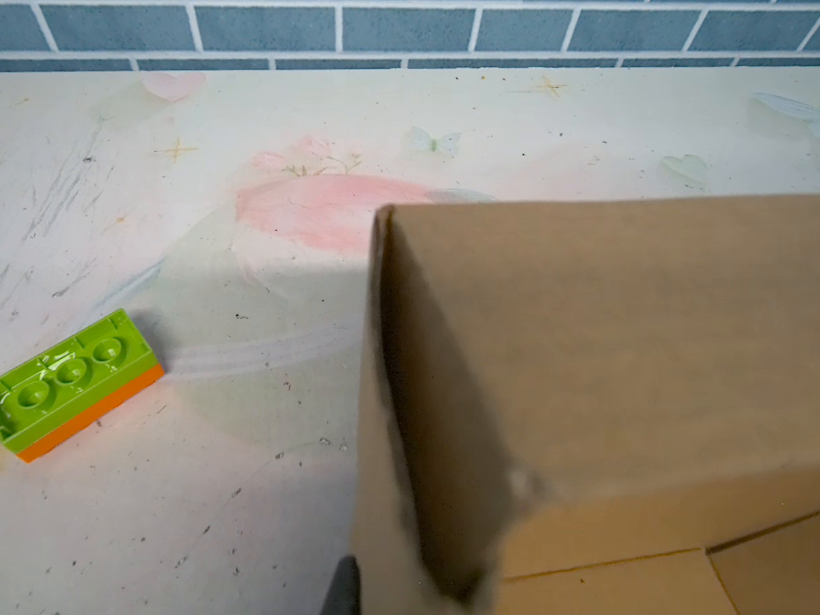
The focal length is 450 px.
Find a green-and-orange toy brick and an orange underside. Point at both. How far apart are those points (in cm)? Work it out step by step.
Green-and-orange toy brick: pixel (47, 398), depth: about 20.0 cm
Orange underside: pixel (43, 446), depth: about 20.0 cm
Offset across the image: about 2.0 cm
Depth offset = 20.0 - 20.0 = 0.0 cm
Straight-line distance = sqrt(offset across the image^2 + depth offset^2) = sqrt(2.0^2 + 0.0^2) = 2.0 cm
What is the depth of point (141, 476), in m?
0.20
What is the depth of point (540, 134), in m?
0.38
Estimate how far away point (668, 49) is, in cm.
45.8
